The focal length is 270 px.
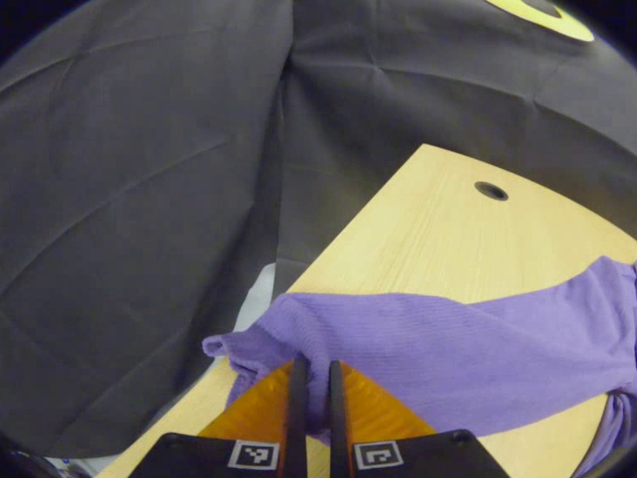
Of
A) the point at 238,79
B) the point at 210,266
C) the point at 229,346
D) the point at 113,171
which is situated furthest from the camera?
the point at 210,266

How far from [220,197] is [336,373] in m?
0.578

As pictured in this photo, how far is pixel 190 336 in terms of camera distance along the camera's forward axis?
604mm

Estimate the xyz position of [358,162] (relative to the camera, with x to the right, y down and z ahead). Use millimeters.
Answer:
(111, -242, 713)

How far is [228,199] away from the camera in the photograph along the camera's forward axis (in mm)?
631

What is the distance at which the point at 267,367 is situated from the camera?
0.424ft

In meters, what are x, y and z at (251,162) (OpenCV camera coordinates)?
(-0.175, -0.231, 0.667)

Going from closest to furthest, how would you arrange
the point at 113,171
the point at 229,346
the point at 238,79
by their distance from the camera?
1. the point at 229,346
2. the point at 113,171
3. the point at 238,79

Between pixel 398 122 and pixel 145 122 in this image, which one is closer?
pixel 145 122

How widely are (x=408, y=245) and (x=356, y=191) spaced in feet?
1.765

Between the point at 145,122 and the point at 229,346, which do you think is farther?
the point at 145,122

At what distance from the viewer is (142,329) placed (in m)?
0.450

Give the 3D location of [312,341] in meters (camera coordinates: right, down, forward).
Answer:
(-0.003, 0.067, 0.144)

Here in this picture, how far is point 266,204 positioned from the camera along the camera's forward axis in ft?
2.607

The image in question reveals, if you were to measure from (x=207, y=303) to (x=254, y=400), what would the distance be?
2.065ft

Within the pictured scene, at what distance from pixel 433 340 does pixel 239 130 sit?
632 millimetres

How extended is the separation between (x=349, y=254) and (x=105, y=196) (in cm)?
39.3

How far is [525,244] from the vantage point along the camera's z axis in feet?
0.876

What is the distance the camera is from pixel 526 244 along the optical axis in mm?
267

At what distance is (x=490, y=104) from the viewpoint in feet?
1.350

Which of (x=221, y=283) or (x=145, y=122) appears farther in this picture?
(x=221, y=283)

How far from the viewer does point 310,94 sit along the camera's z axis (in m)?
0.661

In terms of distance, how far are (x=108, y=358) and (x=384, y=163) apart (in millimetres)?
834
